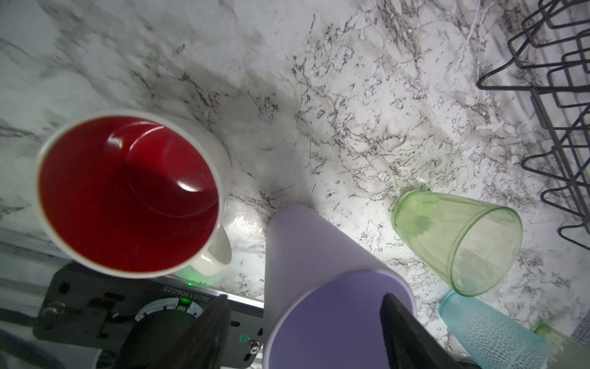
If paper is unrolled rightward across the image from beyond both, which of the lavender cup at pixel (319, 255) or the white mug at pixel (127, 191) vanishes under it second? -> the lavender cup
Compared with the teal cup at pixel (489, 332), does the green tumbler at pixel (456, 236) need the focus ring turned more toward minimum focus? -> yes
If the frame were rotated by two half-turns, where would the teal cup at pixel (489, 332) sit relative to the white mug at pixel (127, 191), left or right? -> right
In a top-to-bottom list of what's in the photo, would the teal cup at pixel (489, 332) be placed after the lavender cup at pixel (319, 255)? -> yes
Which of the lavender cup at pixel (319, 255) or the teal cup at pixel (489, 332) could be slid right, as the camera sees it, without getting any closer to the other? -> the teal cup
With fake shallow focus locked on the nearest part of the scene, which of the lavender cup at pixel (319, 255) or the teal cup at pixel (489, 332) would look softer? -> the teal cup
